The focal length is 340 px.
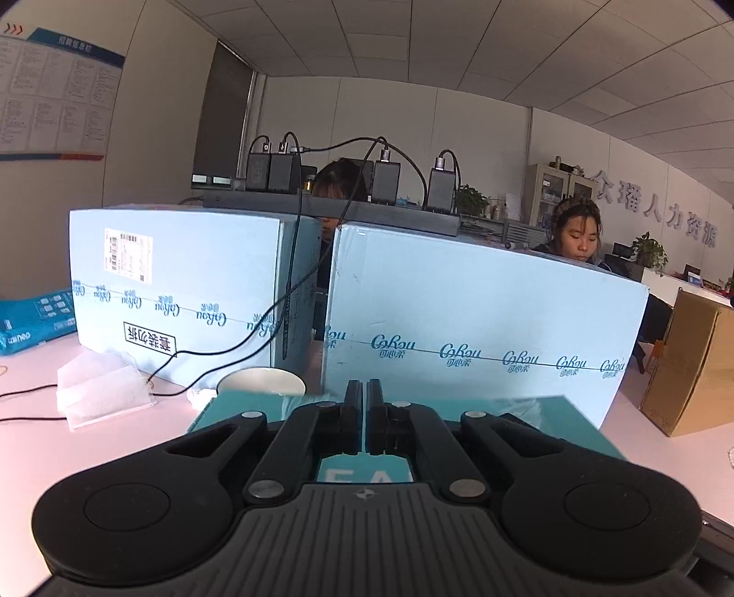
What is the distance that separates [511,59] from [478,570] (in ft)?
10.57

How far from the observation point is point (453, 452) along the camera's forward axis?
73mm

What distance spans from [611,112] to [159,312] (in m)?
3.96

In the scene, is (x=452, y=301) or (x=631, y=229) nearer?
(x=452, y=301)

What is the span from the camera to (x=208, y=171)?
2.88 meters

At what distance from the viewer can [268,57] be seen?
2.76 m

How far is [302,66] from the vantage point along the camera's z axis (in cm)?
300.2

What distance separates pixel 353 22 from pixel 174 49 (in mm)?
1405

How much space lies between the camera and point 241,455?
74mm

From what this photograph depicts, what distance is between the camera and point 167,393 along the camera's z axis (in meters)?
0.43

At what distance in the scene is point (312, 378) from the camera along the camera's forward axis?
0.55m

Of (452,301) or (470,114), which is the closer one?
(452,301)

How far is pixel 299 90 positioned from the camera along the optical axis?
11.025 ft

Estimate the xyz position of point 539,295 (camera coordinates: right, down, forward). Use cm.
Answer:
(20.8, -1.5, 37.4)

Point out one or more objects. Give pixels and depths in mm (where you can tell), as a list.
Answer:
- white foam pouch (100, 390): 357 mm
- person (575, 229)
- teal box lid (541, 415)
- pink desk (69, 450)
- brown carton (692, 363)

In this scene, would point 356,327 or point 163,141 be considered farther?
point 163,141

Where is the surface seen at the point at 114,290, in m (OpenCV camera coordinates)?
(-0.402, -0.029, 0.443)

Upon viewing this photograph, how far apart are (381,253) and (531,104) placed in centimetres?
388.0
